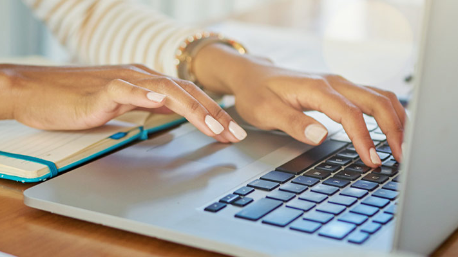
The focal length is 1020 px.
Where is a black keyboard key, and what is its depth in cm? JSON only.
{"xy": [312, 157], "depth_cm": 72.3}
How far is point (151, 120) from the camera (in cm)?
81.3
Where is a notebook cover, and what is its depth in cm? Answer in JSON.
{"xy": [13, 155], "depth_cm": 71.8}
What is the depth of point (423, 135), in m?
0.519
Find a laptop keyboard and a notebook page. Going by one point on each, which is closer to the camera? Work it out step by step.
Laptop keyboard: at (322, 193), depth ≈ 63.4 cm
Notebook page: at (34, 139), depth ≈ 76.7 cm
Comparison: 63.4 < 76.7
Closer: laptop keyboard
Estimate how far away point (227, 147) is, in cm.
75.0
